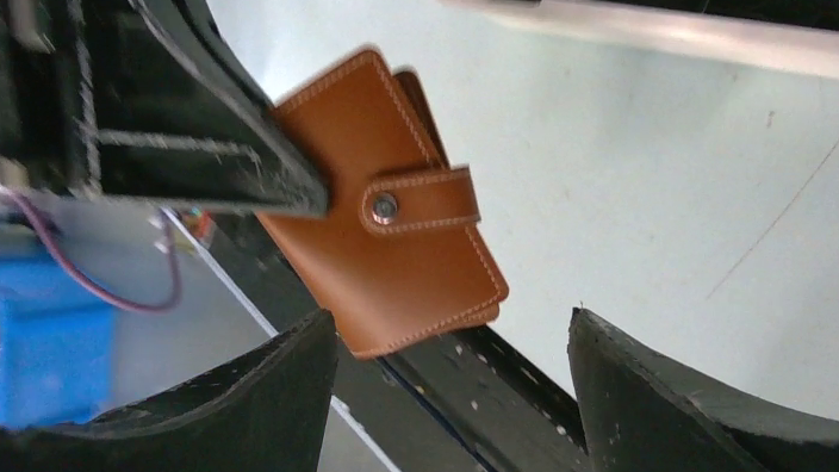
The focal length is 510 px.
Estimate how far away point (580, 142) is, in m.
0.29
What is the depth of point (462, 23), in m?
0.33
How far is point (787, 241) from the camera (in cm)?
24.4
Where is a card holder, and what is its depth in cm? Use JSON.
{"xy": [391, 261], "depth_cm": 19.5}
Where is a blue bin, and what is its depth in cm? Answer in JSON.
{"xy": [30, 323], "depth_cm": 54.0}
